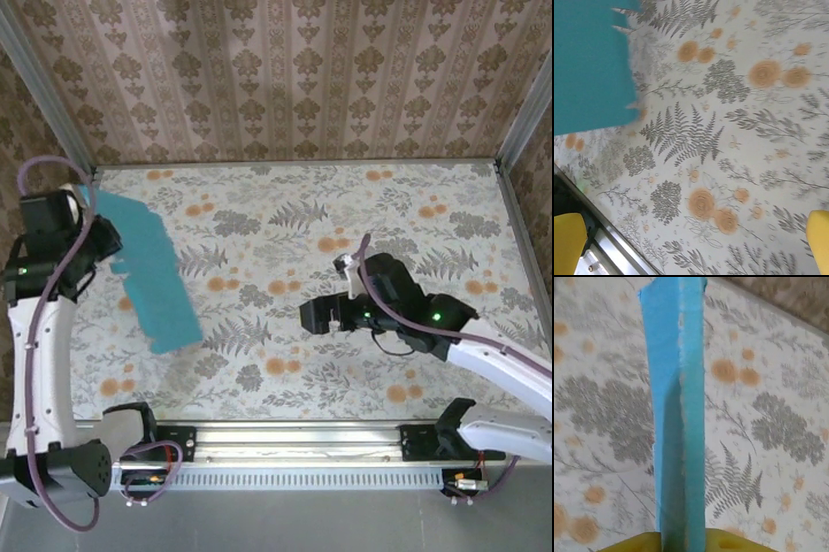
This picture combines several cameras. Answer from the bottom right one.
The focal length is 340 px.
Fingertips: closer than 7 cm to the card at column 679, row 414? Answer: Yep.
